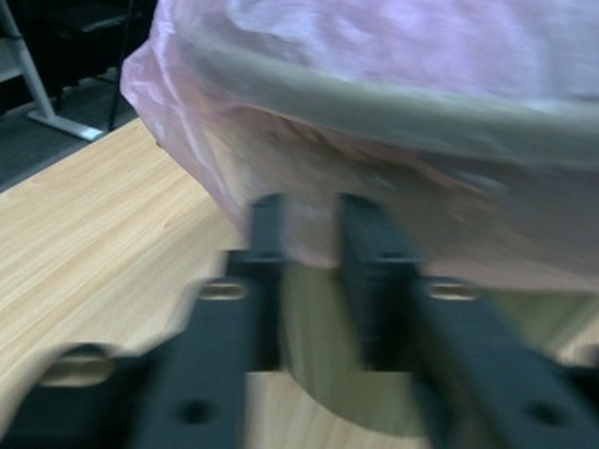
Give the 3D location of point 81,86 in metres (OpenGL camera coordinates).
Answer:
(-1.219, 0.769, -2.195)

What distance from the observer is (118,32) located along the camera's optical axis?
1.689 metres

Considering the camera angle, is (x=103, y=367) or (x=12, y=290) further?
(x=12, y=290)

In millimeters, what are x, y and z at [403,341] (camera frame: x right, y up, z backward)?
(21, -24, -83)

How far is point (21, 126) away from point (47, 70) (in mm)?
331

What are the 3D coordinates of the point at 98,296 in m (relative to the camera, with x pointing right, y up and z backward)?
(-0.149, -0.053, -0.292)

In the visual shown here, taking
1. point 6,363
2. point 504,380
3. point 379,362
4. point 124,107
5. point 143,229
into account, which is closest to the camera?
point 504,380

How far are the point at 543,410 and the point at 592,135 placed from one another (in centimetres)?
6.0

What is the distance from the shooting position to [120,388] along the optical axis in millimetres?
57

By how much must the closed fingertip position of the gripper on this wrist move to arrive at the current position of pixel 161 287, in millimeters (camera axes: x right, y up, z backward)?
(-108, -45, -188)

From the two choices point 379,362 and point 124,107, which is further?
point 124,107

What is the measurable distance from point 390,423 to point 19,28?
2.133 m

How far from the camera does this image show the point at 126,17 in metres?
1.657

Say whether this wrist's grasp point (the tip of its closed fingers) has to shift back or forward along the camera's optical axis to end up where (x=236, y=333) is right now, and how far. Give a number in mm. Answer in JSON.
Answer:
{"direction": "back", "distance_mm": 49}

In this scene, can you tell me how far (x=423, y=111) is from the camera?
87 mm

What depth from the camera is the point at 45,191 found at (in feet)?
1.289

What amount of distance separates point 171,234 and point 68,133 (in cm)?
177.4

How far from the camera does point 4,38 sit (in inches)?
64.83

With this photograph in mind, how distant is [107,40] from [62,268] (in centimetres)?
170.3

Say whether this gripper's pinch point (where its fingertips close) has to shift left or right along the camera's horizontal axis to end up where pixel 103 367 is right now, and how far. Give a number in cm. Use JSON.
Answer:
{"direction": "left", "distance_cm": 3.4}

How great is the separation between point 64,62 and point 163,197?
85.03 inches

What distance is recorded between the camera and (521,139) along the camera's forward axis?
87 millimetres

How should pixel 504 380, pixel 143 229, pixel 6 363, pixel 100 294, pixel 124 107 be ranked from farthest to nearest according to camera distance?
pixel 124 107, pixel 143 229, pixel 100 294, pixel 6 363, pixel 504 380

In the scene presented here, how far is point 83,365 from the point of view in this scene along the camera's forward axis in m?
0.060

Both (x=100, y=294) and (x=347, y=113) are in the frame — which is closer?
(x=347, y=113)

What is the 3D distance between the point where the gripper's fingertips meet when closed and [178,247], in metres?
0.244

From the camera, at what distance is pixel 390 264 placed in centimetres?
8.1
